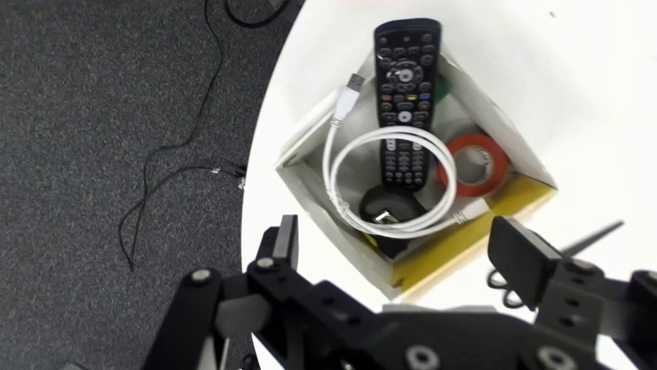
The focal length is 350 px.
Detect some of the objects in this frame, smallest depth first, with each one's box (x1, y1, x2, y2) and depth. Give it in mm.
1. black remote control: [374, 18, 441, 191]; 266 mm
2. cardboard box: [276, 44, 556, 302]; 327 mm
3. green object: [434, 76, 450, 104]; 356 mm
4. white USB cable: [322, 74, 489, 239]; 357 mm
5. red tape roll: [438, 135, 509, 197]; 363 mm
6. black tape measure: [359, 185, 427, 258]; 369 mm
7. scissors: [487, 220, 624, 309]; 403 mm

